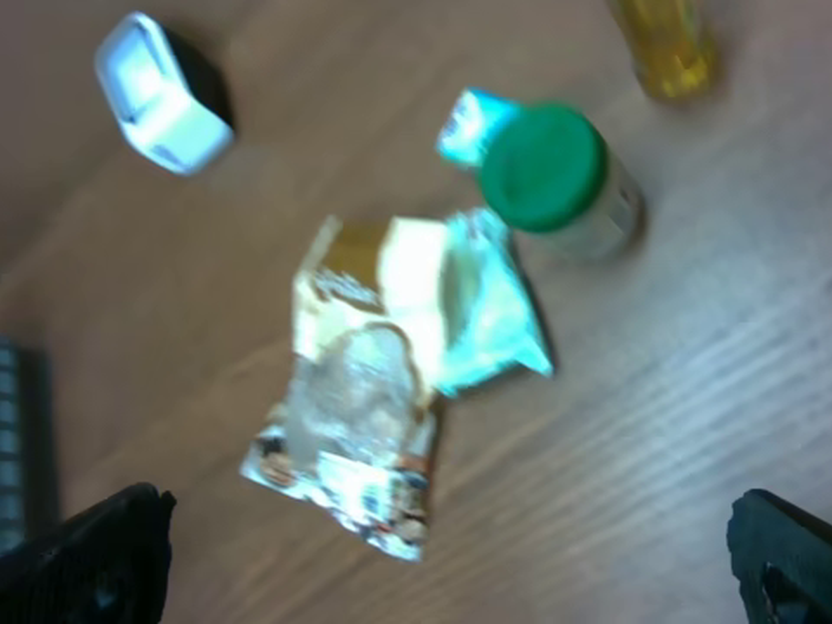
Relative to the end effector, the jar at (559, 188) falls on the right.
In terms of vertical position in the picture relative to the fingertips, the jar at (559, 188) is further up.
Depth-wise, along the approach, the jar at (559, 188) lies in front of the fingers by 205 millimetres.
